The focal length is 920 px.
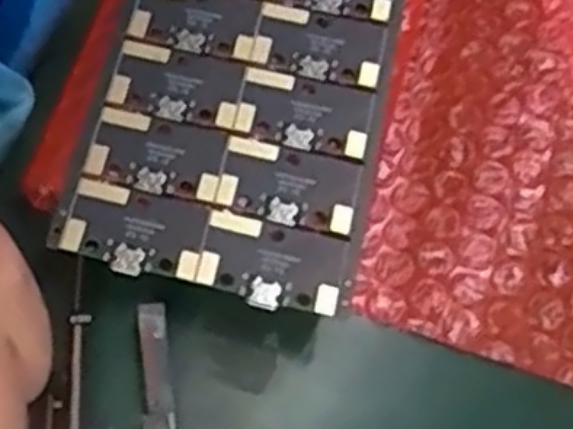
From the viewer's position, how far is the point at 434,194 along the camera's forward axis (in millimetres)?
279

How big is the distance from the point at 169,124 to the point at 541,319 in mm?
116

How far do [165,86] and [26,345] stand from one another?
81 millimetres

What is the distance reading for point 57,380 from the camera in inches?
9.39

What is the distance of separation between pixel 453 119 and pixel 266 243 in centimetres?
7.9

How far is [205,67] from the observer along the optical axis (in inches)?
10.19

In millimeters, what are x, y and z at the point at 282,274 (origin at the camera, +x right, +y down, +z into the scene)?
(-1, 15, 239)

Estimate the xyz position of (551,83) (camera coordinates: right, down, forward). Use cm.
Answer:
(7.9, -4.0, 29.2)

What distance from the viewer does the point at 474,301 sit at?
0.880 feet

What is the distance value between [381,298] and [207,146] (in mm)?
66

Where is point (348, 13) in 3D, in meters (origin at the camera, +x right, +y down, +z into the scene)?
(0.018, -0.059, 0.271)

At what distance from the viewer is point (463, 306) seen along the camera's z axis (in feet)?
0.877

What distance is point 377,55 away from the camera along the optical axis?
10.48 inches

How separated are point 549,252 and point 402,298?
44 millimetres

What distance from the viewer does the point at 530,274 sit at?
27.3 centimetres

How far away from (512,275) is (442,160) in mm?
38

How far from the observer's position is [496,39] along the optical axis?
11.56 inches

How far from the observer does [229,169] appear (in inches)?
9.80
